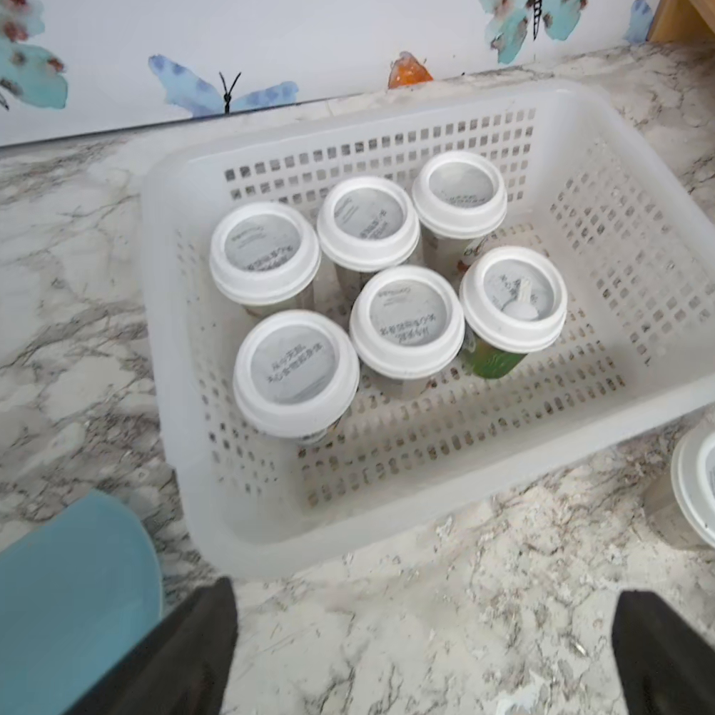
true width of the white perforated basket: 346mm
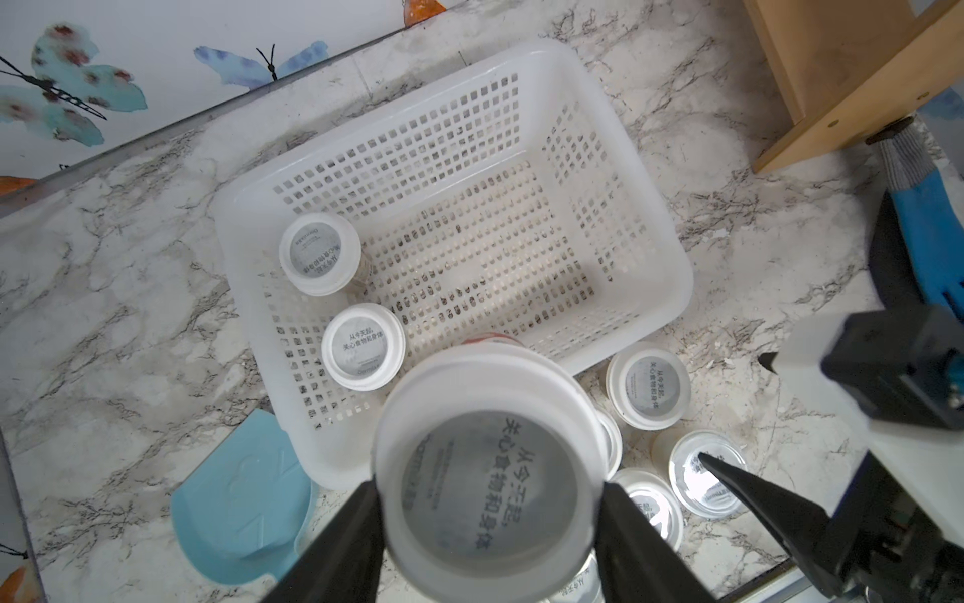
true width of the yogurt cup at (326,265): 72mm
